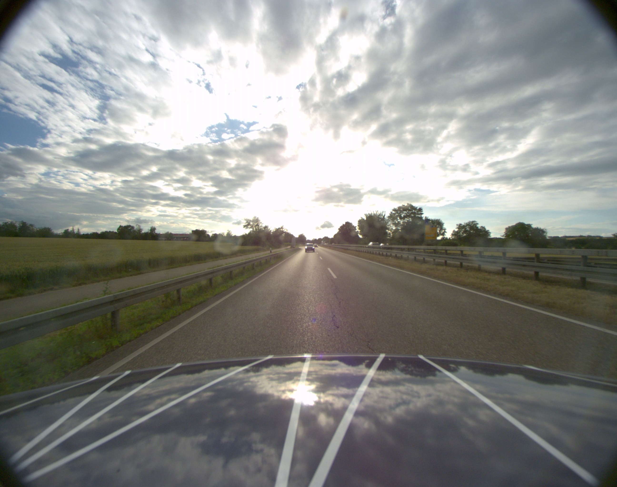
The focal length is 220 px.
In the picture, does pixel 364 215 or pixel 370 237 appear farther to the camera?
pixel 370 237

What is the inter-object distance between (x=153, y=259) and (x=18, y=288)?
835 cm

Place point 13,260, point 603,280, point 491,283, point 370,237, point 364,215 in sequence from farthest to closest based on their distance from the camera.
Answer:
point 370,237, point 364,215, point 13,260, point 491,283, point 603,280

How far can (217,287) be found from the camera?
9071 mm

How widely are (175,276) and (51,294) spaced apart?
18.6 ft

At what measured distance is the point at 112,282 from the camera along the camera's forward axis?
1219 centimetres

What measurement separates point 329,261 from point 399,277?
9.54 metres

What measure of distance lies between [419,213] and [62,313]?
2007 inches

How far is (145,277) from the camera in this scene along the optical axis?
558 inches

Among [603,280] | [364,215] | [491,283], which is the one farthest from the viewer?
[364,215]

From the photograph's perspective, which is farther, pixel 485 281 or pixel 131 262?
pixel 131 262

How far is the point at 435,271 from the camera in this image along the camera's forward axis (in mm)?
11001

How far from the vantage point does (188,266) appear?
2005 centimetres

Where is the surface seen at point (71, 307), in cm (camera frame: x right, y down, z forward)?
(-842, 217, 767)

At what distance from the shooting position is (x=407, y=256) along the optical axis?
18576 millimetres

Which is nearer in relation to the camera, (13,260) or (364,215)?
(13,260)

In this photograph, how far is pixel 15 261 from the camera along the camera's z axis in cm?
1353

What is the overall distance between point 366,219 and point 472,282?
60911 mm

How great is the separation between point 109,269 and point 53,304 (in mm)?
6322

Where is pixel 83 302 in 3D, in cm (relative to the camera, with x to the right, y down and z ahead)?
(-830, 208, 795)

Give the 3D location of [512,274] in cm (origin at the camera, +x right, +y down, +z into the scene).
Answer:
(922, 129, 984)

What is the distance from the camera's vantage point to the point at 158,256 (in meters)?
19.1

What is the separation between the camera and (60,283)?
35.3 feet
